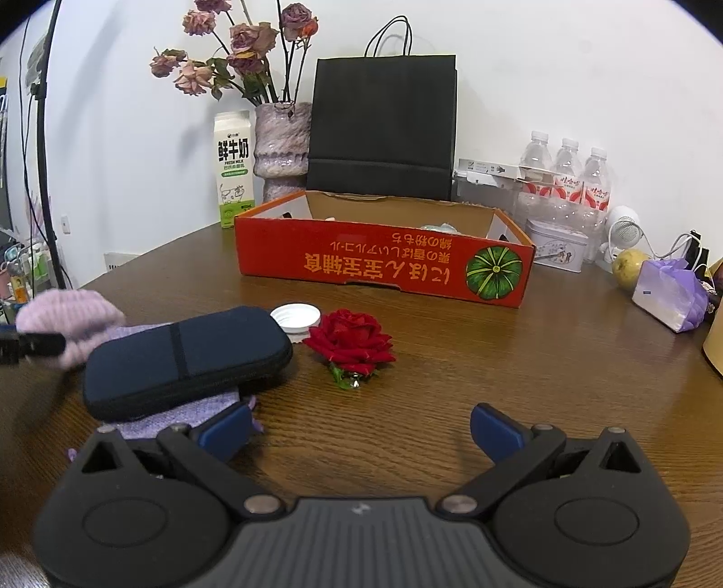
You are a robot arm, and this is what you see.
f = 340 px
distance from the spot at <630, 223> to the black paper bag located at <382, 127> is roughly 47 centimeters
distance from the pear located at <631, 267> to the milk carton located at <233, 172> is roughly 70 centimeters
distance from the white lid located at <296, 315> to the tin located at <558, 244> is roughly 43 centimeters
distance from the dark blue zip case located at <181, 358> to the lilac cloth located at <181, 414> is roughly 3 centimeters
